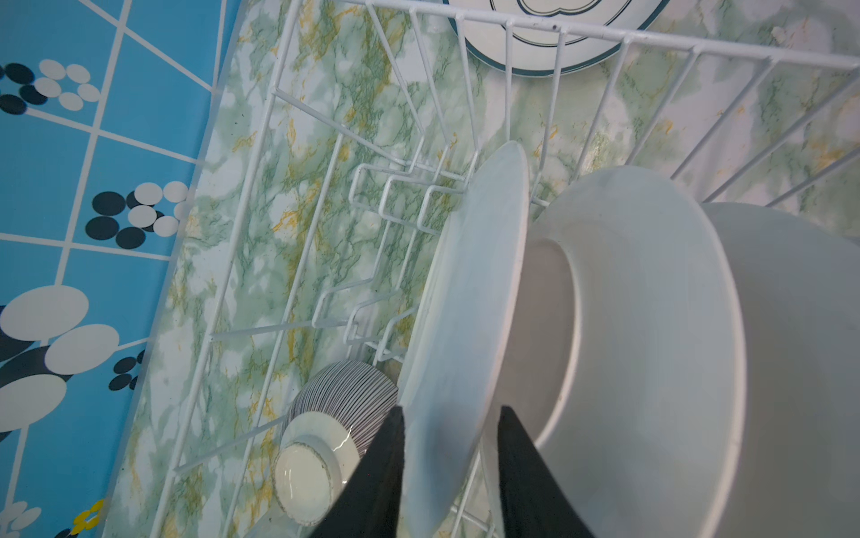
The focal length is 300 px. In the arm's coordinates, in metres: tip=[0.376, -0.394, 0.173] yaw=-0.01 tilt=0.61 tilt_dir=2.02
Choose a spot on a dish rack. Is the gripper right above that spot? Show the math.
Dish rack: at (622, 39)
Going straight down, the gripper lands at: (446, 423)
Error right in the image ≈ 0.065 m
Error up in the image ≈ 0.135 m
Image right, in the arm's axes = (cos(yaw), sin(yaw)) = (cos(-0.01), sin(-0.01)) = (1.000, -0.010)
Image up, in the arm's axes = (-sin(yaw), cos(yaw)) = (0.010, 1.000)
Move = error right × image right + error up × image up = 0.065 × (1.000, -0.010) + 0.135 × (0.010, 1.000) = (0.066, 0.134) m
Target = tip + move = (0.376, -0.394) + (0.066, 0.134) = (0.442, -0.260) m
Length of the move = √(0.066² + 0.134²) = 0.149 m
Lined up (within 0.02 m)? 0.149 ≥ 0.02, so no
